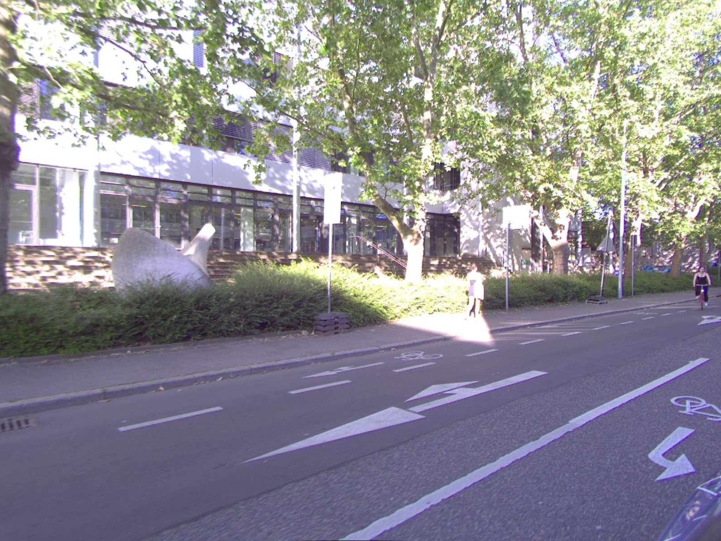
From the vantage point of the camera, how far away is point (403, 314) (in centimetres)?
1234

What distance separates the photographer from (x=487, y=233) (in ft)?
102

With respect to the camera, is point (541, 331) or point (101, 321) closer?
point (101, 321)

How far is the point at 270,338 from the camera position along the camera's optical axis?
30.2 feet

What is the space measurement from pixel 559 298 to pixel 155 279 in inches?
614

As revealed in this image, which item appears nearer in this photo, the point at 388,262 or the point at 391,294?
the point at 391,294

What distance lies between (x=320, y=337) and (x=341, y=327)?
835 millimetres

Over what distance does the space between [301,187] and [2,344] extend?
19.5m

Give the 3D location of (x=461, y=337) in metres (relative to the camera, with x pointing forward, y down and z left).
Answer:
(10.44, 1.49, -2.35)

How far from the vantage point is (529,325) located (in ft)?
41.5

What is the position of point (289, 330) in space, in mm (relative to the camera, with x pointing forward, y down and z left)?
(9822, 1264, 1560)

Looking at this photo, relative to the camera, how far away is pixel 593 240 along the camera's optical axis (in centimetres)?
6119

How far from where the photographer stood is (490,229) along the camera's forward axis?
3090cm

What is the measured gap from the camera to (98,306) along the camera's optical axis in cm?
794

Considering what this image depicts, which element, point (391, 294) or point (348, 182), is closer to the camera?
point (391, 294)

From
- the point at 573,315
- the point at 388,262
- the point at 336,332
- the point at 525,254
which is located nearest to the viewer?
the point at 336,332

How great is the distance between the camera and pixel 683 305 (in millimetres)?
18965

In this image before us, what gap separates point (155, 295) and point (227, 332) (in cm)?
161

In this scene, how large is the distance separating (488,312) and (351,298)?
5.65 metres

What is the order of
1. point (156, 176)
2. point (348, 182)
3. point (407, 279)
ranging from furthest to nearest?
point (348, 182) → point (156, 176) → point (407, 279)

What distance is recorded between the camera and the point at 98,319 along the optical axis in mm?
7421

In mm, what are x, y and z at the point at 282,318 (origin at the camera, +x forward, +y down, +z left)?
(9551, 997, 1666)

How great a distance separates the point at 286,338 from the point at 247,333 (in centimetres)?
84
